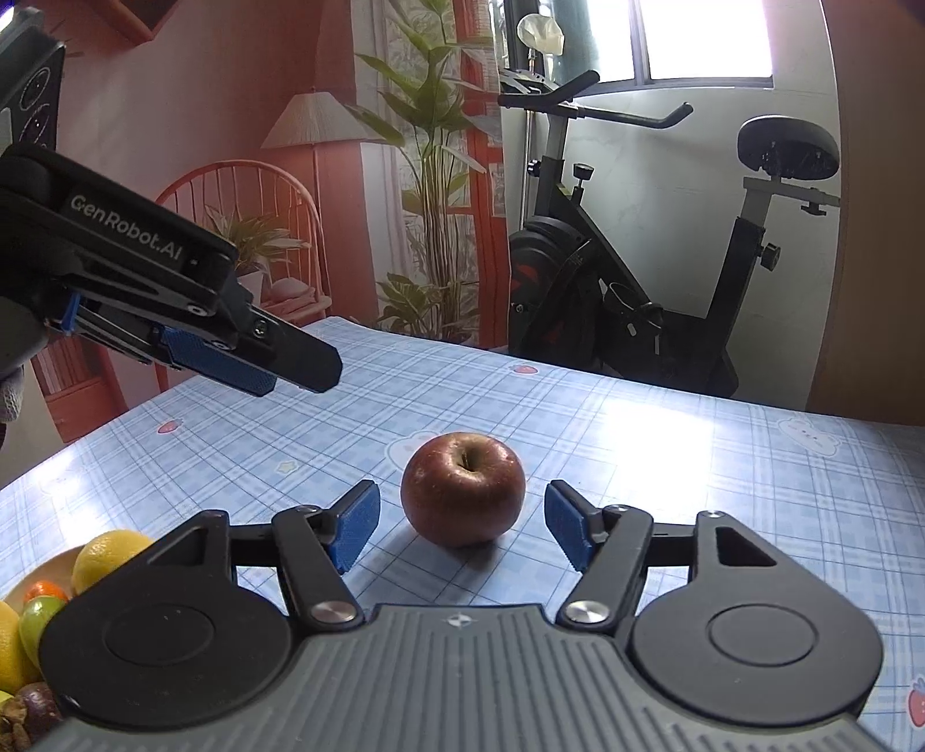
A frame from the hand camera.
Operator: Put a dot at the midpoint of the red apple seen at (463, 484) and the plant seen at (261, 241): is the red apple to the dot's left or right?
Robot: right
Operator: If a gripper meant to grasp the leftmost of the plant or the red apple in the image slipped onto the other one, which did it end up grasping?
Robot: the red apple
